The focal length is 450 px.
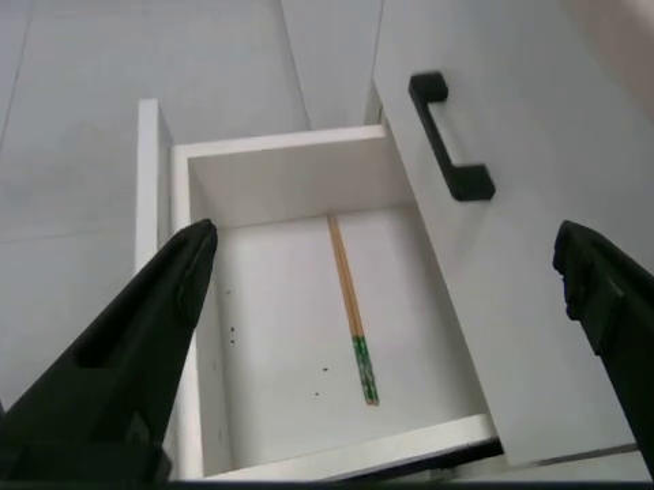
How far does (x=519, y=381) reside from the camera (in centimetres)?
27.1

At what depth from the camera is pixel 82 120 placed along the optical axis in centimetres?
116.9

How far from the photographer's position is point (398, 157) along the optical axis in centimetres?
51.8

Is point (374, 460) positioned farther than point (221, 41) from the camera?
No

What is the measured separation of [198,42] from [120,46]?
220 mm

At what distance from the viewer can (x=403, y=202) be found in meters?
0.60

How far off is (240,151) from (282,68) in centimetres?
84.7

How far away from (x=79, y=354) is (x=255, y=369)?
1.392 feet

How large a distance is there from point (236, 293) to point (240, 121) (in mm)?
713

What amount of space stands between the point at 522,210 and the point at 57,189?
110.8 centimetres

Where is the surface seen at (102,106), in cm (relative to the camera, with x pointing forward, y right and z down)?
(118.7, -58.0, -35.8)

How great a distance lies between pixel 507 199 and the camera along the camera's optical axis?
0.863 feet

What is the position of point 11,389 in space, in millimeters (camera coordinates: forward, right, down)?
(850, -578, 267)

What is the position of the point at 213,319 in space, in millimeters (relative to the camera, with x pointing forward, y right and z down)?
(475, -119, 78)

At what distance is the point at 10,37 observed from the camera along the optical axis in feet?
4.43

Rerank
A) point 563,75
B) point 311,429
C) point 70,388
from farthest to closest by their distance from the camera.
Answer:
point 311,429 → point 563,75 → point 70,388

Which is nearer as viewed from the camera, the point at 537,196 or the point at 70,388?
the point at 70,388

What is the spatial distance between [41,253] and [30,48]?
2.336 ft

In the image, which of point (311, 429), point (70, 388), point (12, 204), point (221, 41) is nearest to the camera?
point (70, 388)

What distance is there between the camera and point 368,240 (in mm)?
579

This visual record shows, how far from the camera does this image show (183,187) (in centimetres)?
42.7

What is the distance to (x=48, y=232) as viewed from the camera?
101.6cm

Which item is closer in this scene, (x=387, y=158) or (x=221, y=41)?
(x=387, y=158)
